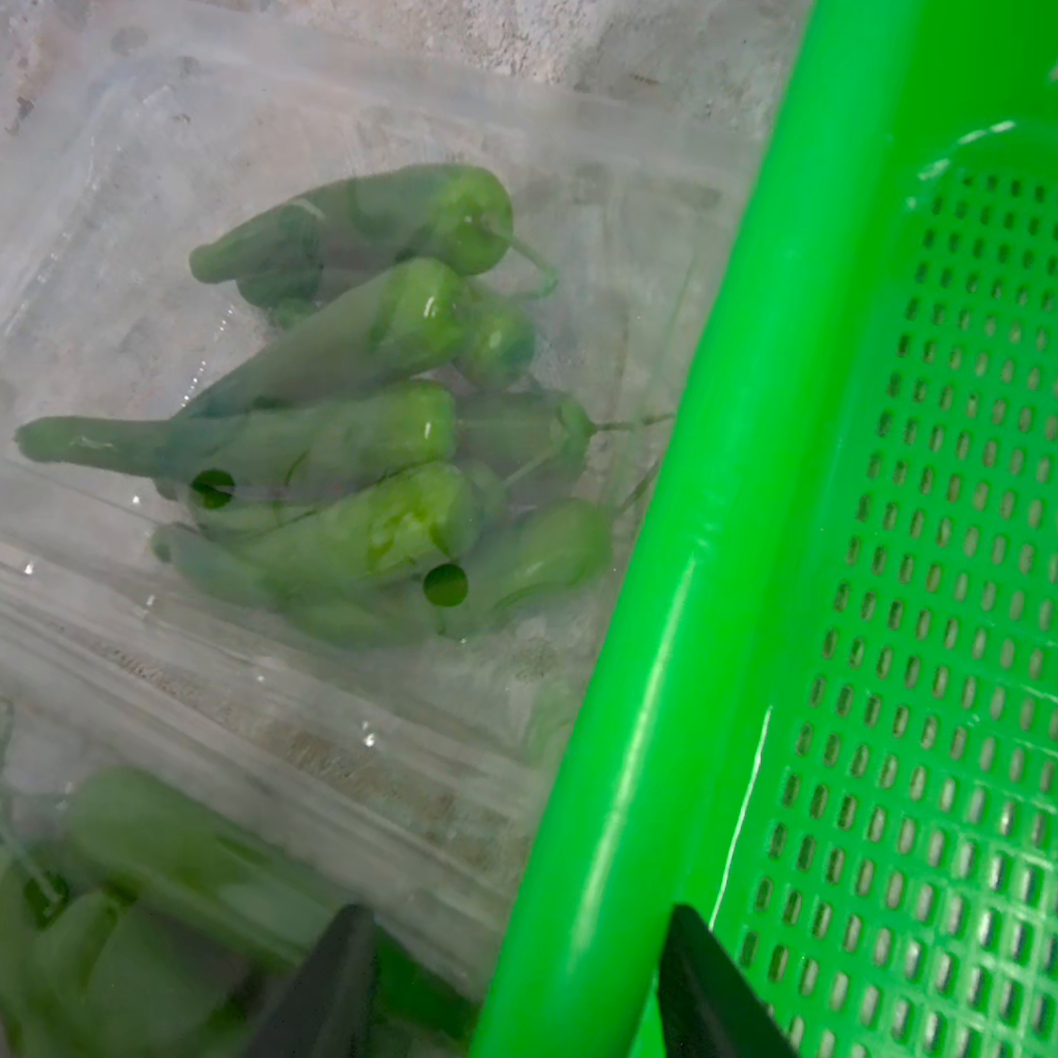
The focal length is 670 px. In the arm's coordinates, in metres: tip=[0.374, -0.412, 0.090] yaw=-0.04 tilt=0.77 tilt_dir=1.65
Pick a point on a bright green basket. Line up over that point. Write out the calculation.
Bright green basket: at (621, 770)
Going straight down, the gripper lands at: (519, 929)
Error right in the image: about 0.015 m
Error up in the image: about 0.021 m
Image right, in the arm's axes = (cos(yaw), sin(yaw)) = (cos(-0.04), sin(-0.04)) = (0.999, -0.040)
Image up, in the arm's axes = (-sin(yaw), cos(yaw)) = (0.040, 0.999)
Move = error right * image right + error up * image up = 0.015 * (0.999, -0.040) + 0.021 * (0.040, 0.999) = (0.016, 0.020) m
New position = tip + move = (0.374, -0.412) + (0.016, 0.020) = (0.390, -0.392) m
Length of the move = sqrt(0.016^2 + 0.020^2) = 0.026 m
Lined up already (within 0.02 m)? 0.026 >= 0.02, so no
